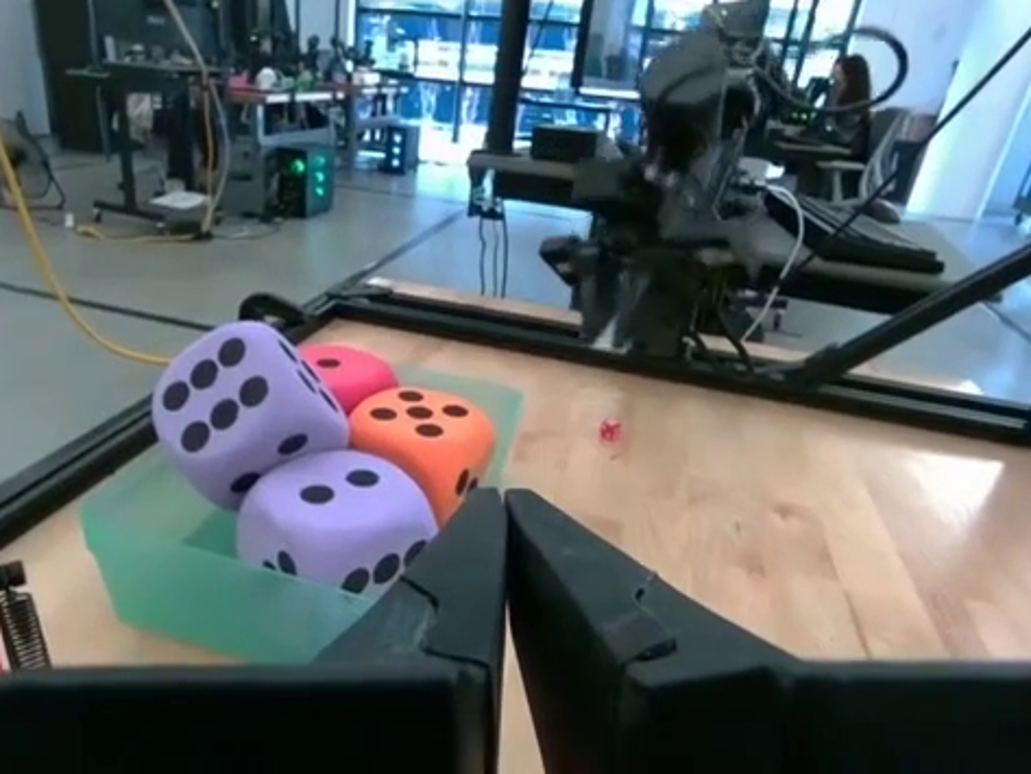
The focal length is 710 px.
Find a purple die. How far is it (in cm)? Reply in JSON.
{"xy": [245, 410], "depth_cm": 36.2}
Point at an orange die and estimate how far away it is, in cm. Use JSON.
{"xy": [419, 426], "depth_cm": 42.8}
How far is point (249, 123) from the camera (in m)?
4.172
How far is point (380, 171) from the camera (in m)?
5.351
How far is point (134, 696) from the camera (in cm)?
3.5
